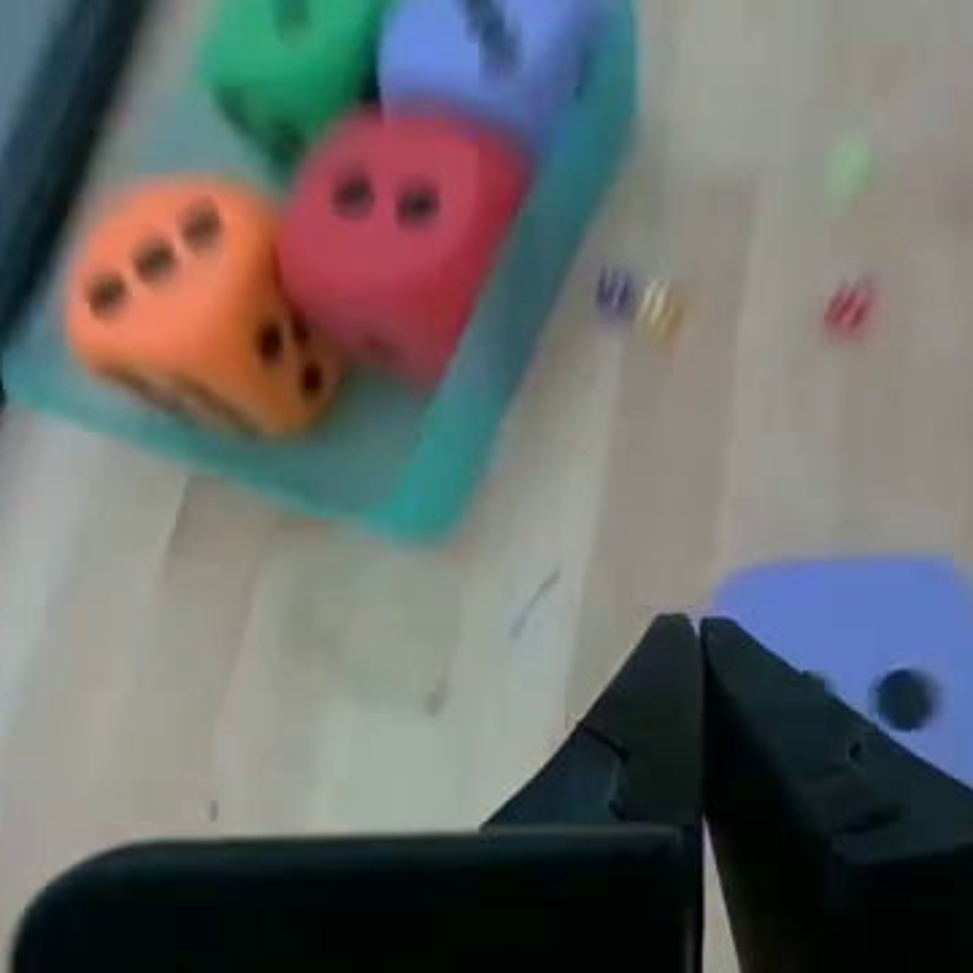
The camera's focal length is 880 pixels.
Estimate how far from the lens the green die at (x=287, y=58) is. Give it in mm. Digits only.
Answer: 326
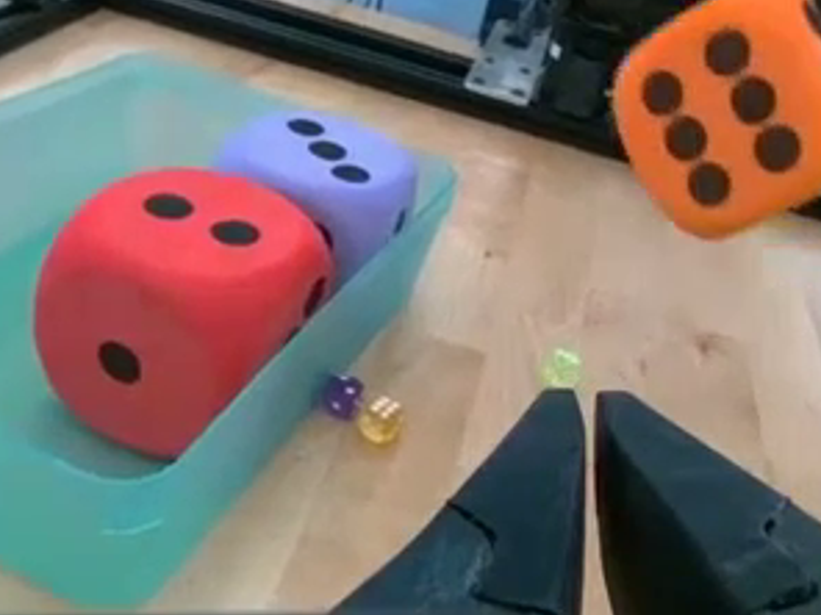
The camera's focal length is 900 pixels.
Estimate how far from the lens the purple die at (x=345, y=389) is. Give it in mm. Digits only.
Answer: 371
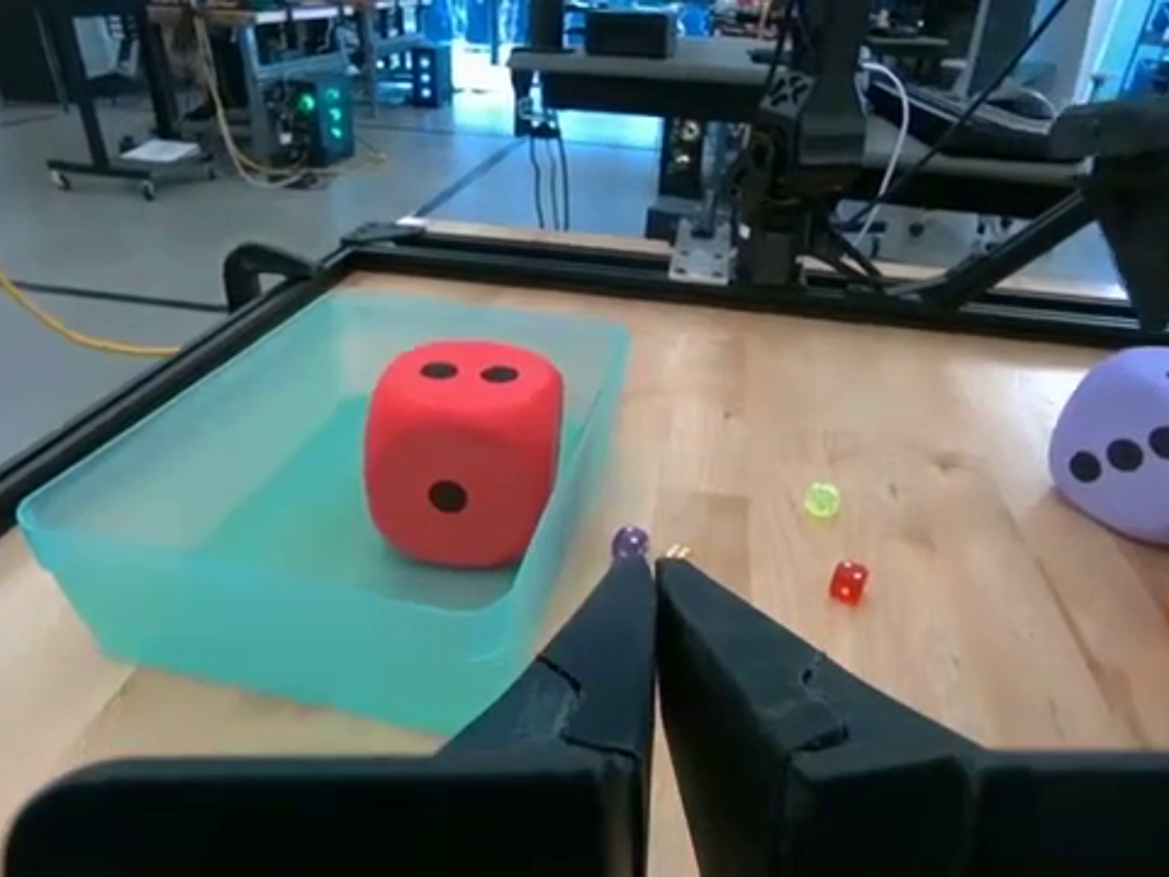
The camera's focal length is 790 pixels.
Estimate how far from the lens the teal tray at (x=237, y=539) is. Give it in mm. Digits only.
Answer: 375
